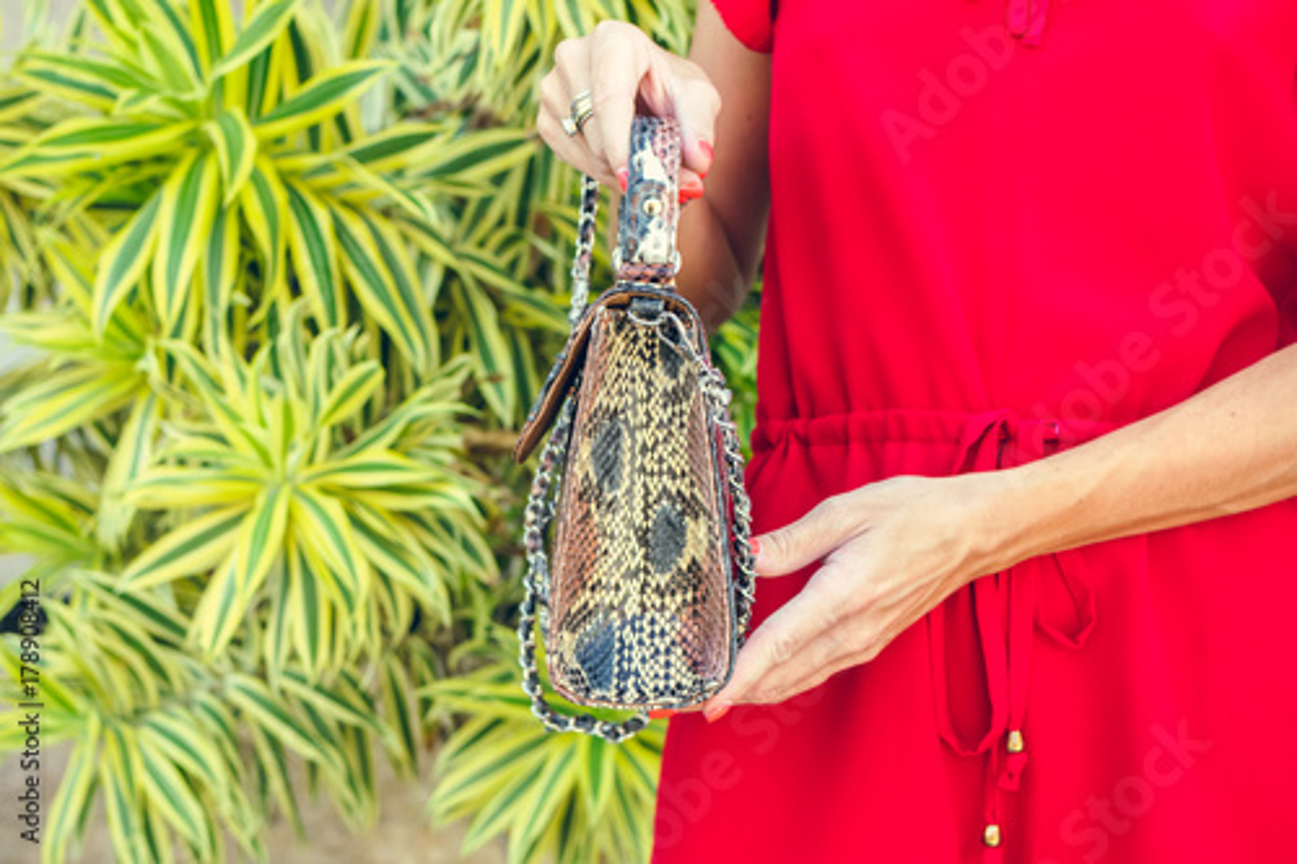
- Please tell me the depth of the surface at (x=1114, y=616) as seen from the camera. In inches, please.
- ~33.3 inches
- Work out how far the dress drawstring at (x=1002, y=626) is from the camera's viewpoint. In inches, please.
- ~33.4 inches
- So how far away from us is the snakeskin handbag at (x=634, y=481) in this picture, in inches?
- ~29.9 inches
- Range to the handbag flap at (x=579, y=356), in inches?
- ~30.6 inches
- What's the depth of the surface at (x=559, y=605) in this frame, in inches?
- ~30.4 inches
- depth of the surface at (x=1070, y=553)
In inches, please.
- ~33.7 inches
